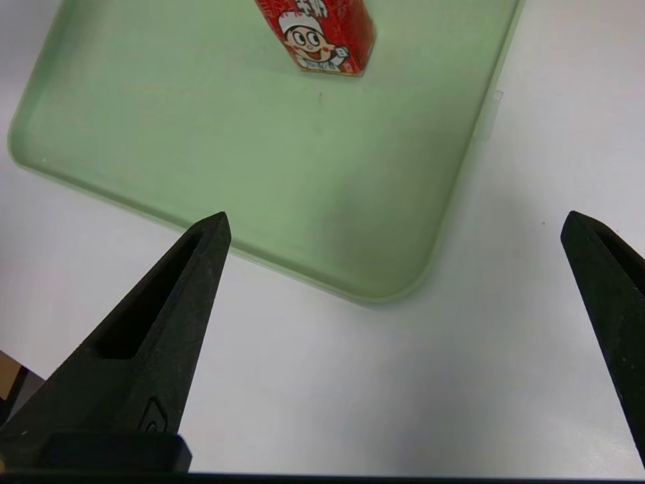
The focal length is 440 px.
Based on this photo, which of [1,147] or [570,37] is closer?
[570,37]

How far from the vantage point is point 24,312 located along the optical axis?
0.37 meters

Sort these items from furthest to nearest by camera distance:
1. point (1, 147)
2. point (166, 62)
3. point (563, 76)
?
point (1, 147) > point (166, 62) > point (563, 76)

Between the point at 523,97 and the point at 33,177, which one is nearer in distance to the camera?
the point at 523,97

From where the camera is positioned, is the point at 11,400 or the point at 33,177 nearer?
the point at 33,177

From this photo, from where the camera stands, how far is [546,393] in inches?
8.23

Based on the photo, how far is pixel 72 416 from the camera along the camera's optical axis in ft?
0.21

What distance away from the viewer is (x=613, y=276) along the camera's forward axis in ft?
0.28

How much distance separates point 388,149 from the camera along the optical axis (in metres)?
0.27

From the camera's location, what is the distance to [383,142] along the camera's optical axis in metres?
0.27

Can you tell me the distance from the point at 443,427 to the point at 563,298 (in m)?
0.09

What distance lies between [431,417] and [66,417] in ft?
0.66

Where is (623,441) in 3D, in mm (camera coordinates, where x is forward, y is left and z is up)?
(192, -141, -94)

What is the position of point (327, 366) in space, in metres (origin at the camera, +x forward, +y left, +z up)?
(0.257, -0.003, -0.074)

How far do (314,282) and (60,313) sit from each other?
21.6 centimetres

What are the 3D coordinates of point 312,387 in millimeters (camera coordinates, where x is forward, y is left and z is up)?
(259, 6, -86)

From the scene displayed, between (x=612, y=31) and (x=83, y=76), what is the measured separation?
0.40 m

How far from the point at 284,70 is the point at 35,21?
0.29 m

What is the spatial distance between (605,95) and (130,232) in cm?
32.6

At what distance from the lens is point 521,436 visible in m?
0.21

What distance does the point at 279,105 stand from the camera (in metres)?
0.30

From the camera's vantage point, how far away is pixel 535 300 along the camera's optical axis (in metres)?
0.22

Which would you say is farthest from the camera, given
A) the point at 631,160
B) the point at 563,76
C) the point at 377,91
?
the point at 377,91
